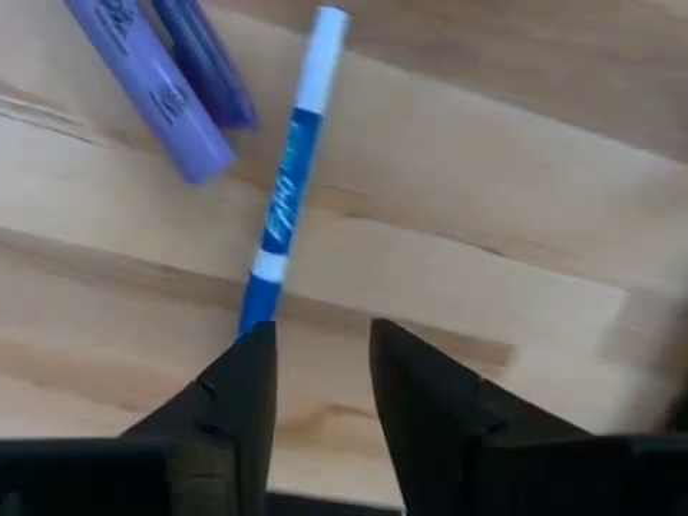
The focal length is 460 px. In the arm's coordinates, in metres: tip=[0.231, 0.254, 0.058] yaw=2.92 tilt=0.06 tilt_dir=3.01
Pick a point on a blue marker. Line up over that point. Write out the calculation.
Blue marker: pixel (283, 187)
Where the gripper would land: (303, 246)
Gap right in the picture ≈ -0.007 m
Gap up in the picture ≈ 0.024 m
Picture right, in the arm's axes = (cos(yaw), sin(yaw)) = (cos(2.92), sin(2.92)) = (-0.976, 0.220)
Picture up, in the arm's axes = (-sin(yaw), cos(yaw)) = (-0.220, -0.976)
Move = gap right × picture right + gap up × picture up = -0.007 × (-0.976, 0.220) + 0.024 × (-0.220, -0.976) = (0.002, -0.025) m
Target = tip + move = (0.231, 0.254) + (0.002, -0.025) = (0.233, 0.229) m
Length of the move = √(0.002² + (-0.025)²) = 0.025 m
Lined up already (within 0.02 m)? 0.025 ≥ 0.02, so no
